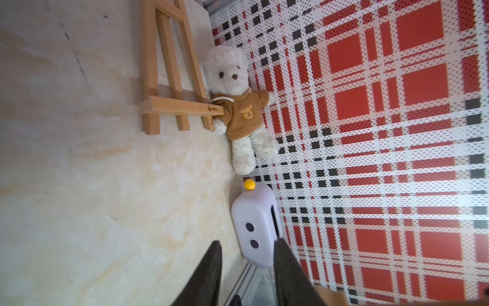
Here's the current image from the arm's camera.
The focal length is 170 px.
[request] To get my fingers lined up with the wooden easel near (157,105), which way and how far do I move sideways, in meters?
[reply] left: 0.136
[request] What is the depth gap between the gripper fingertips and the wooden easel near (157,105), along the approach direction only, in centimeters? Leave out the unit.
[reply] 19.8
